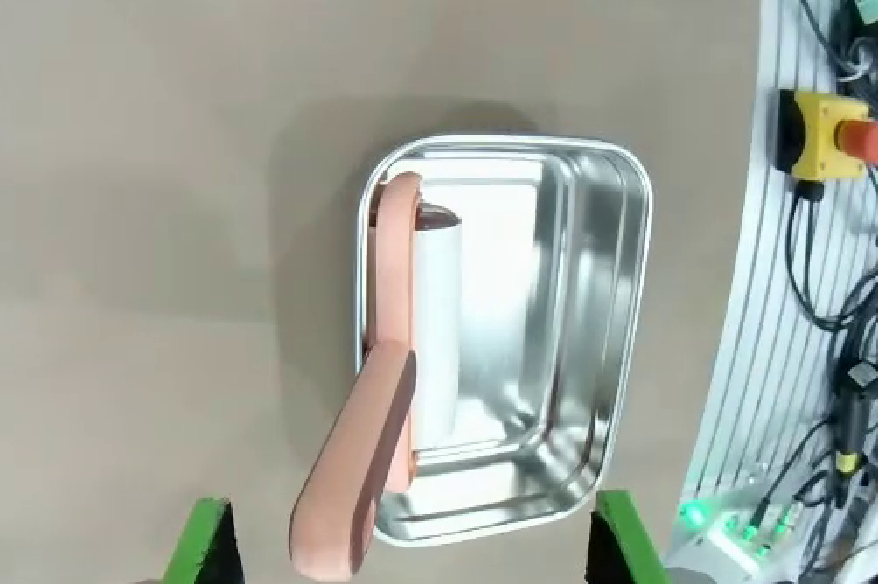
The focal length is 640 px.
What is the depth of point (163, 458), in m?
0.294
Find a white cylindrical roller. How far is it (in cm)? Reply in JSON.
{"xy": [438, 228], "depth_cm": 24.4}
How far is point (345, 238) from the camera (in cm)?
28.0
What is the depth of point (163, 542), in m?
0.312
